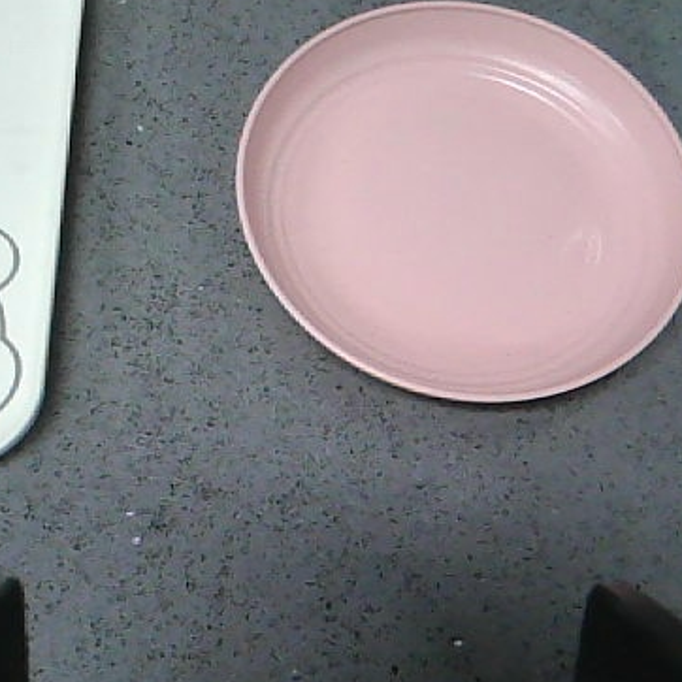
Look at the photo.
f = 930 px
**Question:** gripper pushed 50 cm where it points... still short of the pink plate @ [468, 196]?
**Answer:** No

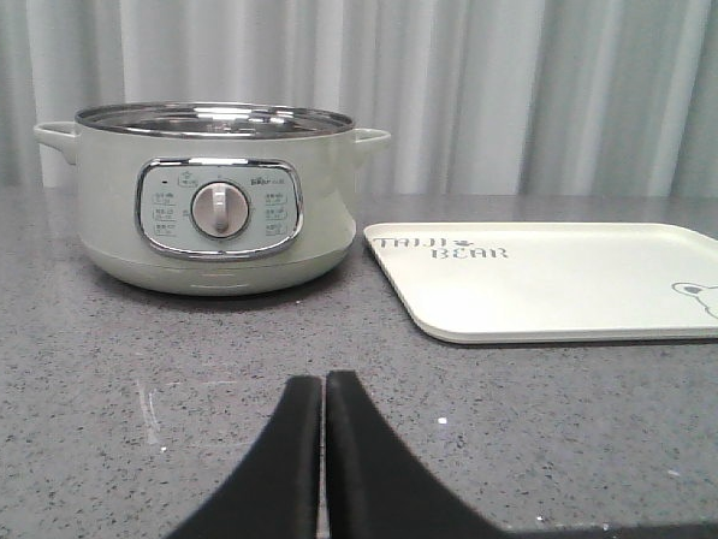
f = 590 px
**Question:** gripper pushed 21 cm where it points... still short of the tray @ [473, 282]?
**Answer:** Yes

